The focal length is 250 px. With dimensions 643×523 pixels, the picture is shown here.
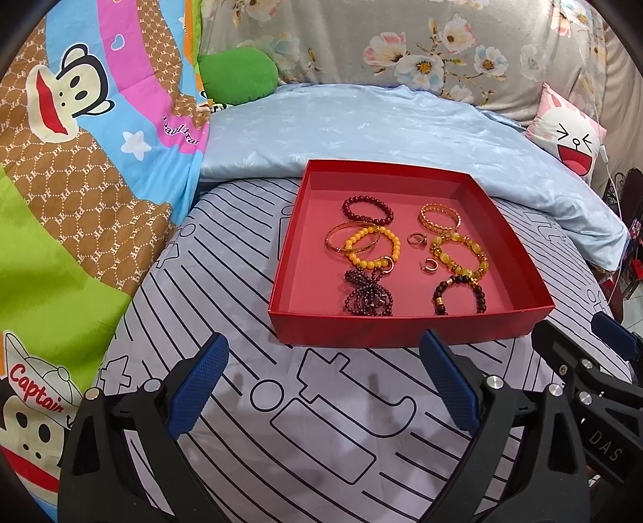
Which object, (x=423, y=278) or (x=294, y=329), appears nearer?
(x=294, y=329)

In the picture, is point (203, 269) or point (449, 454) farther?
point (203, 269)

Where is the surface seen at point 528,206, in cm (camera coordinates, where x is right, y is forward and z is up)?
(38.7, 33.4, 10.4)

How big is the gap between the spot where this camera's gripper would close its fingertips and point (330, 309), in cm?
8.1

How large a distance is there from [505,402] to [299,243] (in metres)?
0.234

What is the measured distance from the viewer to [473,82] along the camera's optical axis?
28.40 inches

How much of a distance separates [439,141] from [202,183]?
472mm

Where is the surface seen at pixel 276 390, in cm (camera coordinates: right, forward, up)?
(-3.4, 16.4, -9.5)

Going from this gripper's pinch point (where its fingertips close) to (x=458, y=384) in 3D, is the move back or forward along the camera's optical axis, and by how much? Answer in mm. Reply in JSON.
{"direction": "back", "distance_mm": 63}

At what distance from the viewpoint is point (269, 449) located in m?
0.131

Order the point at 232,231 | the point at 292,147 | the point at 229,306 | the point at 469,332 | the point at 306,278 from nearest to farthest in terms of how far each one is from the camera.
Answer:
the point at 469,332 → the point at 229,306 → the point at 306,278 → the point at 232,231 → the point at 292,147

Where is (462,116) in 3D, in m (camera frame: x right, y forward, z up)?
(0.497, 0.657, 0.512)

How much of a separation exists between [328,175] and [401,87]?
0.840 m

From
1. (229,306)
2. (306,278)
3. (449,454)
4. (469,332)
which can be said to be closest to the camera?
(449,454)

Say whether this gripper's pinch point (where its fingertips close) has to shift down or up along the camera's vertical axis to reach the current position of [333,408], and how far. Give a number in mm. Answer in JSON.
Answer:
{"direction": "down", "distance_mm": 70}

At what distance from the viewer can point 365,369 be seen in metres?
0.174

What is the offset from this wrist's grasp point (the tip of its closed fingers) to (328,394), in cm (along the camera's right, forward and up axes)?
(0.5, 3.1, -6.2)

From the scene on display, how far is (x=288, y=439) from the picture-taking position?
13.8cm

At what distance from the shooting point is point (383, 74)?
2.646 ft

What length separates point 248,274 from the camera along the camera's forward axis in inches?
9.52

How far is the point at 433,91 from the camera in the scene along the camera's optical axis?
0.828m

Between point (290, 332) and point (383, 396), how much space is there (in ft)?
0.277

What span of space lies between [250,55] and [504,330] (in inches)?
43.79

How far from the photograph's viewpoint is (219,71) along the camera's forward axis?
0.635 metres

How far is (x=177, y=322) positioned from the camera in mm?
200

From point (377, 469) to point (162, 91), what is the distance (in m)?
0.684

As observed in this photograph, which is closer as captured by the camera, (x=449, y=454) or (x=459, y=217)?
(x=449, y=454)
